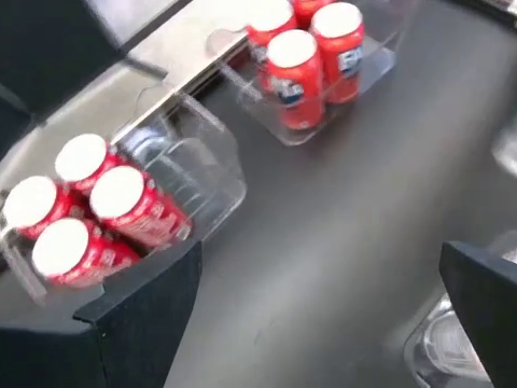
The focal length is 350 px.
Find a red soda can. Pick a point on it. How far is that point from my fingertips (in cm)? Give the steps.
Where the fingertips would meet: pixel (322, 258), depth ~ 11.0 cm
Red soda can: pixel (294, 65), depth ~ 39.8 cm
Forward = object depth - fingertip depth = 39.8 - 11.0 = 28.8 cm
Right of the fingertips ~ -0.5 cm
Down from the fingertips ~ -17.0 cm
Distance = sqrt(forward**2 + right**2 + down**2) = sqrt(28.8**2 + (-0.5)**2 + (-17.0)**2) = 33.4 cm
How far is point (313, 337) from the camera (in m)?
0.40
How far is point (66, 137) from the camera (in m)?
1.65
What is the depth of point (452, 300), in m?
0.10
